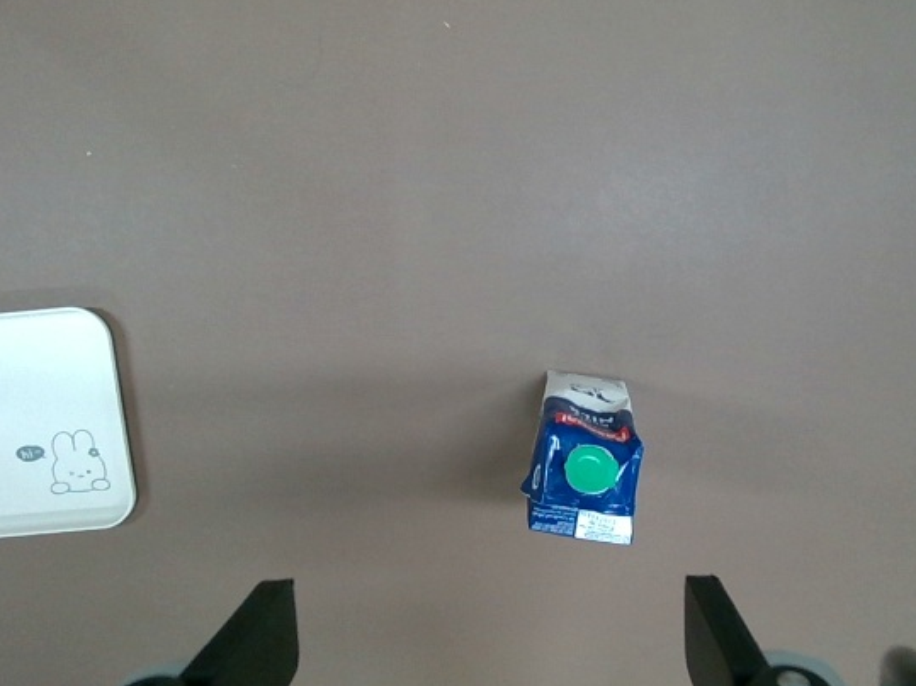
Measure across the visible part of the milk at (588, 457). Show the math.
Real size: about 7.3 cm
Opposite edges: (534, 450), (640, 465)
Size in pixels = sqrt((640 - 534)^2 + (465 - 450)^2) = 107 px
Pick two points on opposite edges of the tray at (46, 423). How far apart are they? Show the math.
Real size: about 22.5 cm
Opposite edges: (62, 308), (62, 532)
Size in pixels = 532 - 308 = 224 px
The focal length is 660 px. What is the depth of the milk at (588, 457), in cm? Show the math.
Distance = focal length * real size / size in pixels = 660 * 7.3 / 107 = 45.0 cm
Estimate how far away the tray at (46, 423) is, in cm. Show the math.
Distance = focal length * real size / size in pixels = 660 * 22.5 / 224 = 66.3 cm
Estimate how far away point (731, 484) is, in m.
0.65
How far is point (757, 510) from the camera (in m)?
0.65
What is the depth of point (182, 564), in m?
0.67
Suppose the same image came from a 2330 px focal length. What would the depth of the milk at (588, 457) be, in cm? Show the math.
Distance = focal length * real size / size in pixels = 2330 * 7.3 / 107 = 159.0 cm
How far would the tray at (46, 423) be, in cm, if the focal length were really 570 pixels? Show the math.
Distance = focal length * real size / size in pixels = 570 * 22.5 / 224 = 57.3 cm
